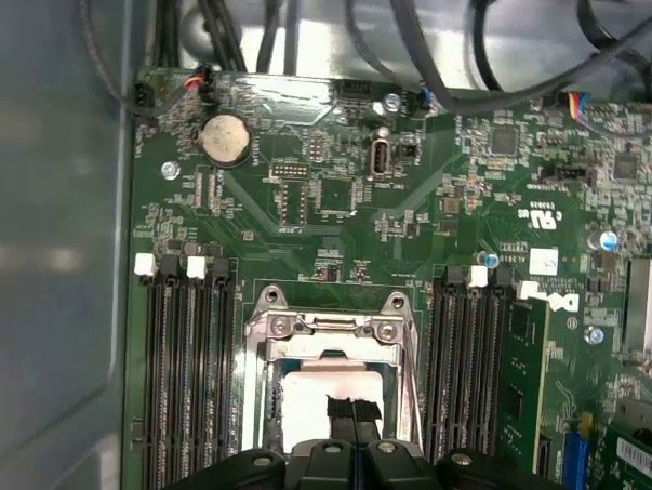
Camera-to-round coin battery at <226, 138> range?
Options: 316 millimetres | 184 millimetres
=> 184 millimetres
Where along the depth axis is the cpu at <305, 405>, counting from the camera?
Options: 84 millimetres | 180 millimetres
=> 180 millimetres
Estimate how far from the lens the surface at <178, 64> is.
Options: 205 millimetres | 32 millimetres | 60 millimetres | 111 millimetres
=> 205 millimetres
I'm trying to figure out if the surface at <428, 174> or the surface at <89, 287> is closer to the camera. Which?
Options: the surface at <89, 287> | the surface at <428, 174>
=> the surface at <89, 287>
